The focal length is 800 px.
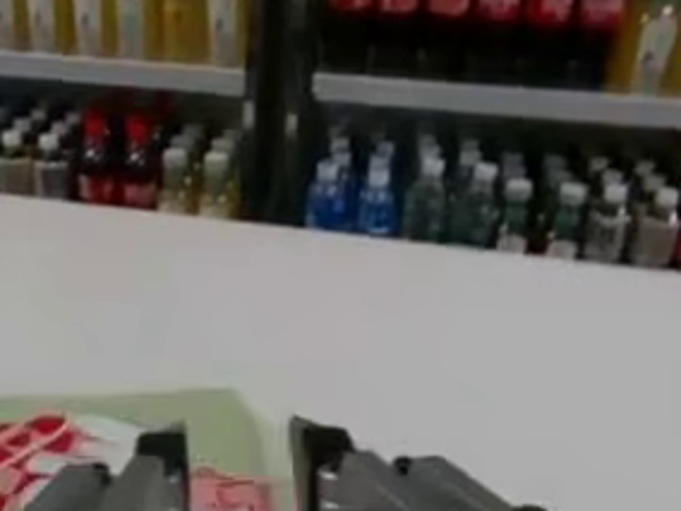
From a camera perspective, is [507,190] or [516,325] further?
[507,190]

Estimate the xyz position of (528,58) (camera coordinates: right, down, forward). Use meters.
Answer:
(0.276, -0.293, 1.246)

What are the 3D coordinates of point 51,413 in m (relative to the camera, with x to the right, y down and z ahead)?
(-0.135, 0.074, 0.356)

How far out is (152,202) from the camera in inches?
52.79

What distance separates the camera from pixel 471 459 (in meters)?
0.367

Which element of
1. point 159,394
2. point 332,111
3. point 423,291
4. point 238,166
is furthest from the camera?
point 332,111

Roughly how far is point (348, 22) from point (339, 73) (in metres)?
0.081

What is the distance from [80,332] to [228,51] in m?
0.896

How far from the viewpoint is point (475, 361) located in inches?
17.21

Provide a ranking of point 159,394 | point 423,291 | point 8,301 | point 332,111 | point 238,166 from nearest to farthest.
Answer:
point 159,394 < point 8,301 < point 423,291 < point 238,166 < point 332,111

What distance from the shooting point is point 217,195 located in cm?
133.4

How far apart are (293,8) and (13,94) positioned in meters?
0.706

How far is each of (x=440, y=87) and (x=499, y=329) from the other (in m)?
0.809

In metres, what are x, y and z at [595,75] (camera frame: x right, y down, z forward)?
(0.374, -0.267, 1.256)

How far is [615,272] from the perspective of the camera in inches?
21.61

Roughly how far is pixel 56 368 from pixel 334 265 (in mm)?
195

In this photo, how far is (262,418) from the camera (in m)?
0.372

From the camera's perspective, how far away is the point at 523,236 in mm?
1332

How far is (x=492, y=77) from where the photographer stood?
1252 mm

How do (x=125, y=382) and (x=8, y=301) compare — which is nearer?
(x=125, y=382)

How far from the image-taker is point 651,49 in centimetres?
121.8

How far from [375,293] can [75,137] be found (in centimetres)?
103.1
